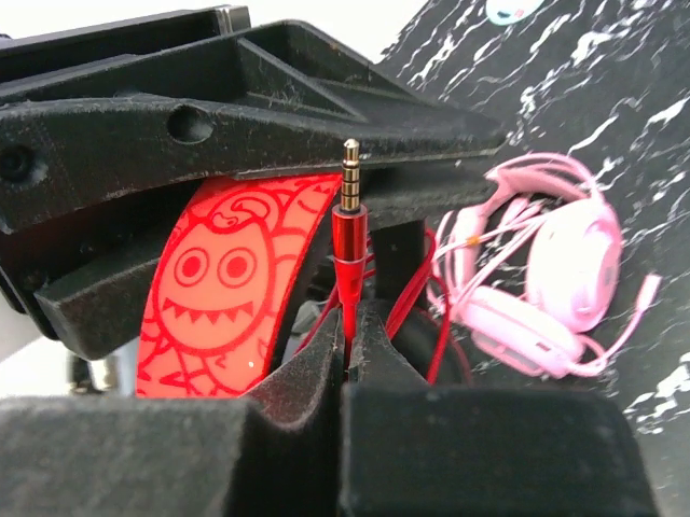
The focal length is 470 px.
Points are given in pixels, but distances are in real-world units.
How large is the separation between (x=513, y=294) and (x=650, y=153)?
0.186 m

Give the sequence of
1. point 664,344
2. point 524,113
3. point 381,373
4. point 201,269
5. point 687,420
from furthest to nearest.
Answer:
point 524,113 → point 664,344 → point 687,420 → point 201,269 → point 381,373

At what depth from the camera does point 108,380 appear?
35.56 inches

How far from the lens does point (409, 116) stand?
4.86 inches

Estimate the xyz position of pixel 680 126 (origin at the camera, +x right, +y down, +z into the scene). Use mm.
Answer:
(313, -123, 412)

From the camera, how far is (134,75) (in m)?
0.115

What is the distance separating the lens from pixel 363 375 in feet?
0.291

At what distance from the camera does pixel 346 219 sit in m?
0.106

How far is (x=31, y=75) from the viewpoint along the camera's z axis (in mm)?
115

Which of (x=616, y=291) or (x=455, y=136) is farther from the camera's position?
(x=616, y=291)

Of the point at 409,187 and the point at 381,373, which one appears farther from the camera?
the point at 409,187

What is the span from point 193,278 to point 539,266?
12.06 inches

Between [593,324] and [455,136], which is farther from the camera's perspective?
[593,324]

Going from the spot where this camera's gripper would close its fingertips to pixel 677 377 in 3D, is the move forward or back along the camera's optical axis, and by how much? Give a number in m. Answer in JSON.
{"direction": "forward", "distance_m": 0.213}

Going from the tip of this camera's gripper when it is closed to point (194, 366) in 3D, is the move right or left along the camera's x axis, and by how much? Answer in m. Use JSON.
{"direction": "left", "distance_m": 0.037}

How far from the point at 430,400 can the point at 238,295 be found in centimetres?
8.2

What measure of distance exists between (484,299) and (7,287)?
1.088ft

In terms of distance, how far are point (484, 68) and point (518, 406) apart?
0.614 meters

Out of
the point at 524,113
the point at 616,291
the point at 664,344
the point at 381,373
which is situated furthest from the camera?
the point at 524,113

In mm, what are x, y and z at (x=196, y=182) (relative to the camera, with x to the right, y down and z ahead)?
(-41, -21, 132)

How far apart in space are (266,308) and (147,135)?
0.151 ft

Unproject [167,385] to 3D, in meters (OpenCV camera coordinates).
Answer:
(-0.042, 0.030, 0.113)

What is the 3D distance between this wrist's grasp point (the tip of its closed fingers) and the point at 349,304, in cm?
2.7

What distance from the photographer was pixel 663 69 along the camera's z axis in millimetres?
435

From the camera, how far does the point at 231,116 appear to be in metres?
0.109

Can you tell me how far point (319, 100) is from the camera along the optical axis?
0.419 feet

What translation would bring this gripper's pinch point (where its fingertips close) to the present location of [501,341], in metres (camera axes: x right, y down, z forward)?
(0.123, 0.048, 0.216)
